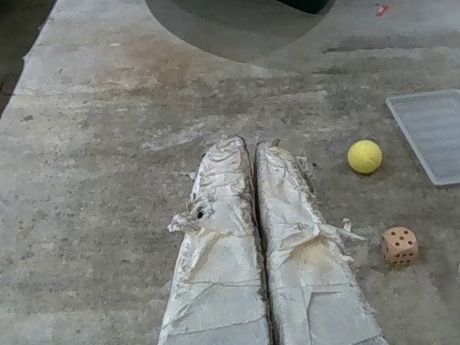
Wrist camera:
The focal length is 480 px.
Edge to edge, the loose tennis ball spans 0.069 m.
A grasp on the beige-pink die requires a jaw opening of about 0.059 m.
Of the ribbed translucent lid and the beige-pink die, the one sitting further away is the ribbed translucent lid.
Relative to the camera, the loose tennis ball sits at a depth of 0.929 m.
